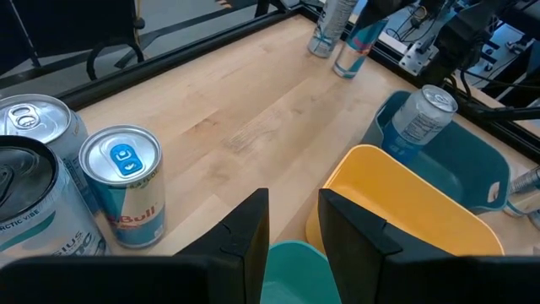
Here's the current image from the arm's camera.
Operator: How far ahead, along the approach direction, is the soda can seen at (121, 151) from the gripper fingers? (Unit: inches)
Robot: 3.3
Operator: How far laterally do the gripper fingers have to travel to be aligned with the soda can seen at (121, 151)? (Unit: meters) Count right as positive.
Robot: -0.117
